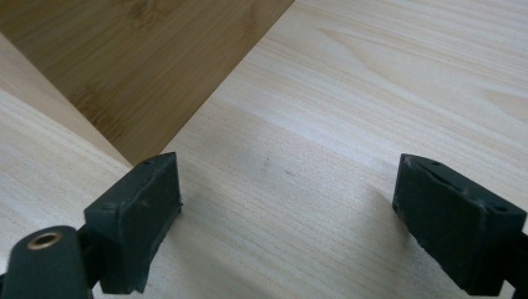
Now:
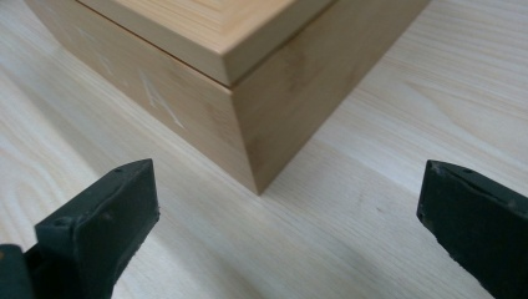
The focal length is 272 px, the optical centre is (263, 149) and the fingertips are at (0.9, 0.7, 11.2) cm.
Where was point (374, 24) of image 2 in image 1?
out of view
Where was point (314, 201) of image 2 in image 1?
[211, 172]
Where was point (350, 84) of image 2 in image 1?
[252, 30]
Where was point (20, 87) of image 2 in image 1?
out of view
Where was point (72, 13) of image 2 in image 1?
out of view
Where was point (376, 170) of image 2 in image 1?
[285, 127]
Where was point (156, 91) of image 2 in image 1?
out of view
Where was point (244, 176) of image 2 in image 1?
[110, 149]
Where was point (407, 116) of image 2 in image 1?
[319, 64]
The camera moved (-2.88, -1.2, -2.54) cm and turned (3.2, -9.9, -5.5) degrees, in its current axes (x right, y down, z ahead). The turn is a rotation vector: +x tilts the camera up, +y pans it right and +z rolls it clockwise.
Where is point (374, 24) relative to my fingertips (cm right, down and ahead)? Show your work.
Match in image 1: out of view, so can't triangulate
Estimated depth ≈ 14.1 cm
Right of the camera = (x − centre x) × depth ÷ focal length = (374 − 263) × 14.1 ÷ 272 = 5.8 cm
Down from the camera = (y − centre y) × depth ÷ focal length = (24 − 149) × 14.1 ÷ 272 = -6.5 cm
From the fingertips = (right, down, depth) − fingertips = (5.8, -6.5, 14.1) − (0.9, 0.7, 11.2) = (4.9, -7.2, 2.9) cm
Is that point where the fingertips would close? no
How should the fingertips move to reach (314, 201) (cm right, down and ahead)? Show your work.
Match in image 1: (211, 172)
Lens distortion: small
Without the rotation = (211, 172) rotated by (-3.2, 9.9, 5.5) degrees = (256, 184)
Disparity in x = 256 − 314 = -58 px
Pixels from centre = 256 − 263 = -7 px
Depth = (focal length × move right − pixels from centre × move ahead) ÷ disparity = (272 × (-2.88) − (-7) × (-2.54)) ÷ (-58) = (-783.36 − 17.78) ÷ (-58) = -801.14 ÷ (-58) = 13.8 cm
Right of the camera = (x − centre x) × depth ÷ focal length = (314 − 263) × 13.8 ÷ 272 = 2.6 cm
Down from the camera = (y − centre y) × depth ÷ focal length = (201 − 149) × 13.8 ÷ 272 = 2.6 cm
From the fingertips = (right, down, depth) − fingertips = (2.6, 2.6, 13.8) − (0.9, 0.7, 11.2) = (1.7, 1.9, 2.6) cm
Is that point where the fingertips would close? no
